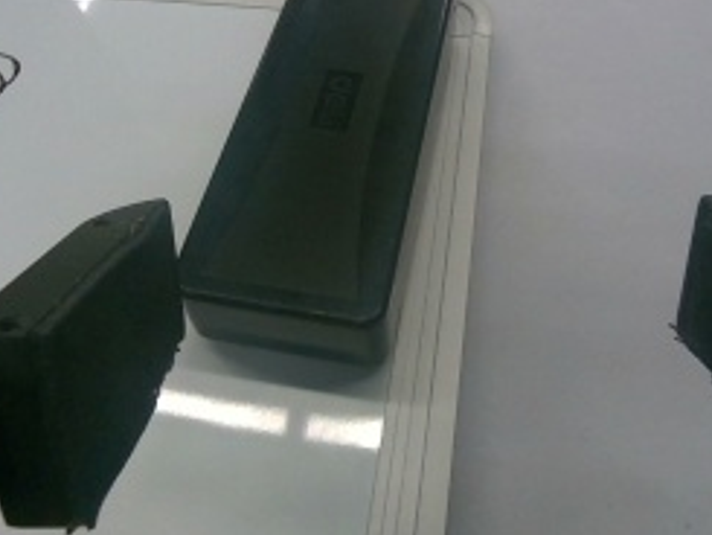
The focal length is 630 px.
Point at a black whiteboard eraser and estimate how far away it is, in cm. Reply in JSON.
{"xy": [297, 231], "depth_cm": 14.7}
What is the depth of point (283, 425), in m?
0.153
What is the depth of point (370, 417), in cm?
15.4
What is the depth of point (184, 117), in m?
0.207
